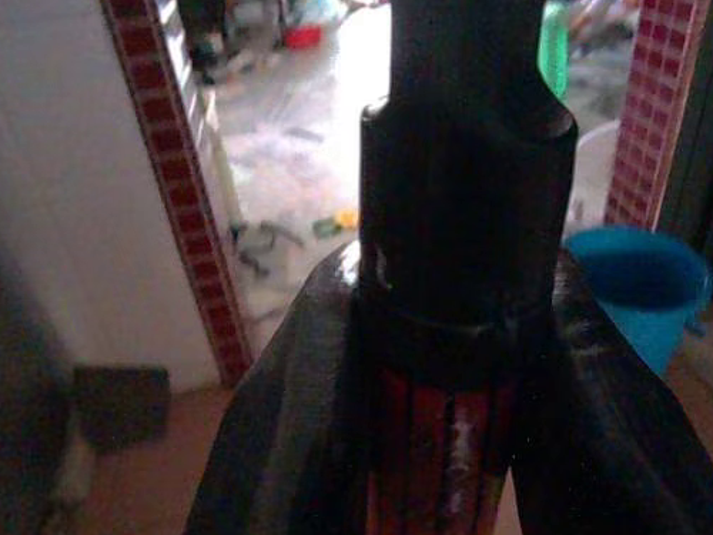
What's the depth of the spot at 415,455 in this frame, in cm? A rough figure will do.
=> 8 cm
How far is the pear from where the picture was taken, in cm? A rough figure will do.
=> This image doesn't seem to have a pear in it.
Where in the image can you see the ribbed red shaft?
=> 429,501
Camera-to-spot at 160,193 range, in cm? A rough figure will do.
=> 93 cm
